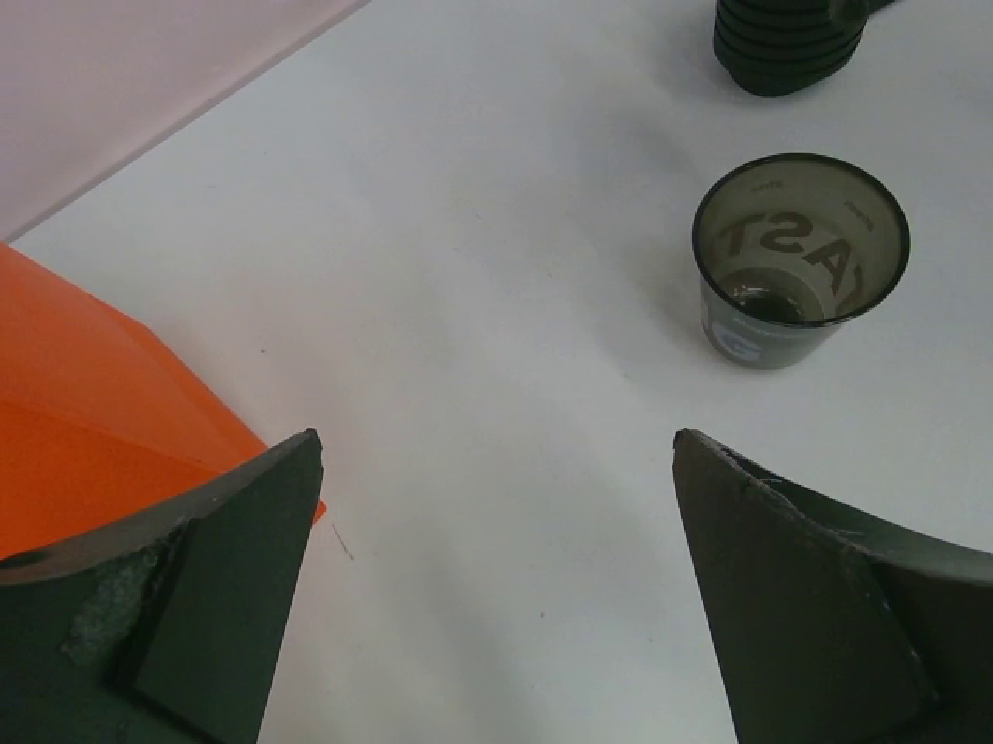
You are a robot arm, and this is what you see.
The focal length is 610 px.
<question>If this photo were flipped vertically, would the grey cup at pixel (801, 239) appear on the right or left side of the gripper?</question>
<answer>Right</answer>
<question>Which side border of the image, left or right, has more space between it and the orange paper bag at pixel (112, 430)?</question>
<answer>Right</answer>
